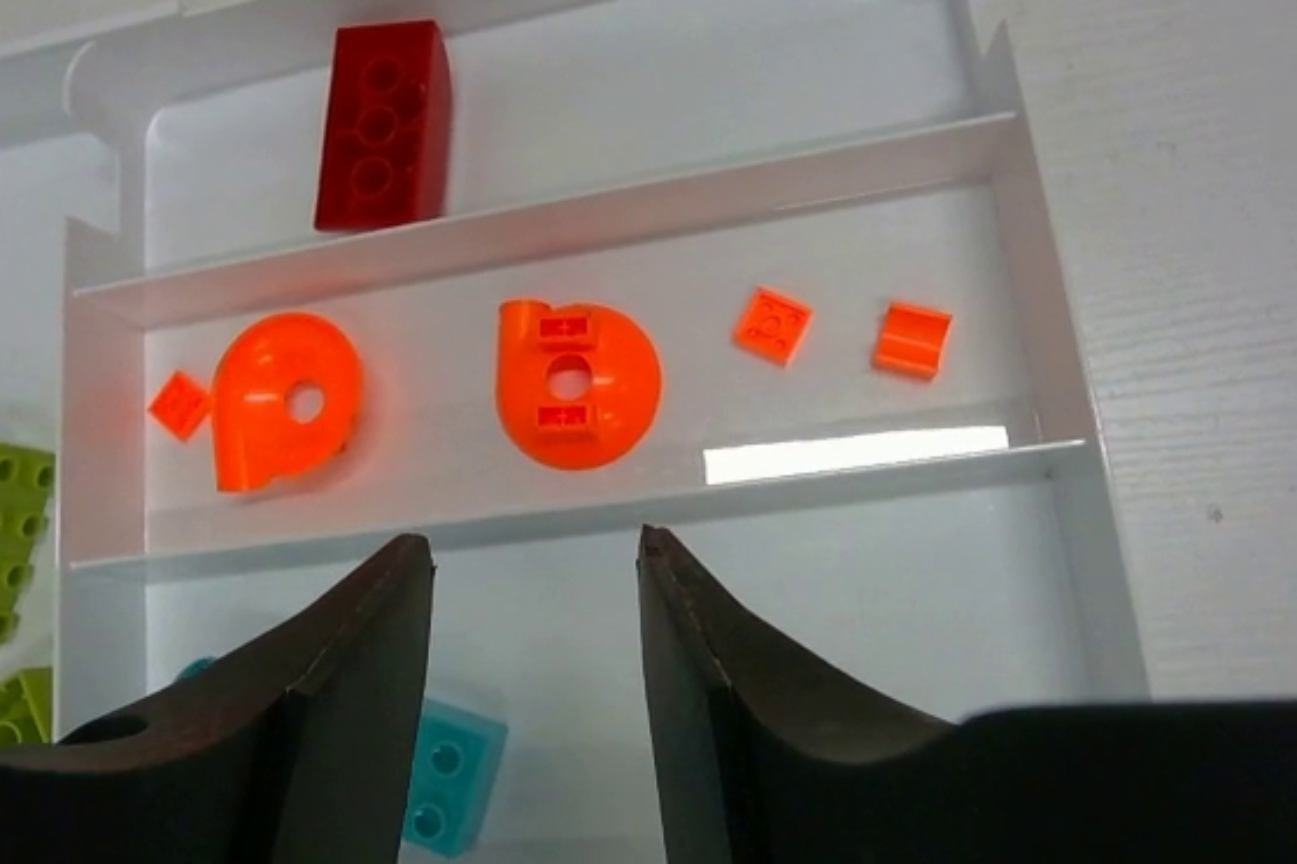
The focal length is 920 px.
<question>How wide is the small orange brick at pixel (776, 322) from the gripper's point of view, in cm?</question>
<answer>The real width of the small orange brick at pixel (776, 322) is roughly 1.6 cm.</answer>
